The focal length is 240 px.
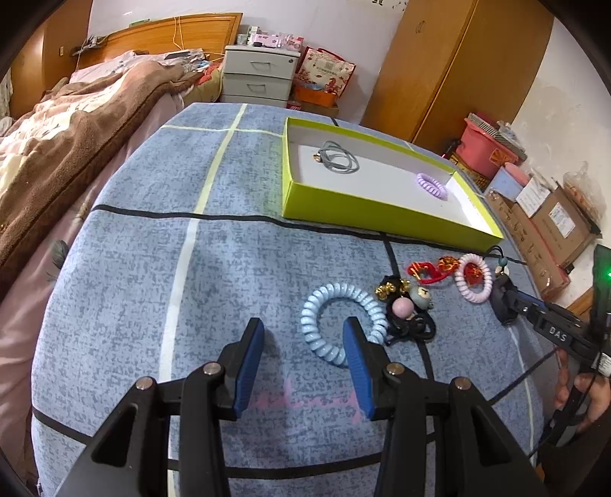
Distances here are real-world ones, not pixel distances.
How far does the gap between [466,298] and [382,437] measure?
150mm

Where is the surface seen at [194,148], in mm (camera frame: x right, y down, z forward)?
(-117, -125, 214)

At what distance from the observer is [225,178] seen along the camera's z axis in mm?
192

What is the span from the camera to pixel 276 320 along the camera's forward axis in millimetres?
130

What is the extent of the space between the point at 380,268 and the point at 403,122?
1203 mm

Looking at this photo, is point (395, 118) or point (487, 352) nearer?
point (487, 352)

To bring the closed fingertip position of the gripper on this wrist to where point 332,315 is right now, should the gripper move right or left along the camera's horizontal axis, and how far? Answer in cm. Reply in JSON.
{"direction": "right", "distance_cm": 1.9}

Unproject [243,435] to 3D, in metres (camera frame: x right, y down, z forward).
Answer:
(-0.028, 0.082, 0.087)

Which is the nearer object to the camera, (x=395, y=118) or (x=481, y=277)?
(x=481, y=277)

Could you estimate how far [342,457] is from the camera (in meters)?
0.09

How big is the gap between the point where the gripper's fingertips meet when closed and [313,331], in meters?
0.008

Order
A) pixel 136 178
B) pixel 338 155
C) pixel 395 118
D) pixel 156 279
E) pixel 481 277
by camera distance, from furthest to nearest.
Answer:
pixel 395 118 > pixel 338 155 > pixel 481 277 > pixel 136 178 > pixel 156 279

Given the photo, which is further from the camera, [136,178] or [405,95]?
[405,95]

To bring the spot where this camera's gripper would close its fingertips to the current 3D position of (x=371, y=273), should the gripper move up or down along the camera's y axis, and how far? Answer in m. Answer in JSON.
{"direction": "up", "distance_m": 0.027}

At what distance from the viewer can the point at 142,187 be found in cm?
16.2

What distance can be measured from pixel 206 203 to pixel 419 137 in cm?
114.1

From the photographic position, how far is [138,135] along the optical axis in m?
0.41

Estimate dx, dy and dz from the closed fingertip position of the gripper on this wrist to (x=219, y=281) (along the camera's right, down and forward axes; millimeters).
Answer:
(-49, -24, 4)

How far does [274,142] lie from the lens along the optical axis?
0.833ft

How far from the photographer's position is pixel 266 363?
0.12 meters

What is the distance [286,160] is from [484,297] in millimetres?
224

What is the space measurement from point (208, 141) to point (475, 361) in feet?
1.12

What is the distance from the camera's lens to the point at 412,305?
5.74 inches

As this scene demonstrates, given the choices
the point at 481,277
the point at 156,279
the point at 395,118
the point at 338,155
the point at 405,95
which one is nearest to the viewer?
the point at 156,279

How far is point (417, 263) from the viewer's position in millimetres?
178

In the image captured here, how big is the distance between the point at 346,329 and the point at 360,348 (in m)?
0.03

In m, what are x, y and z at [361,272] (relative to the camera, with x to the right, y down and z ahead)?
(0.043, 0.007, 0.166)
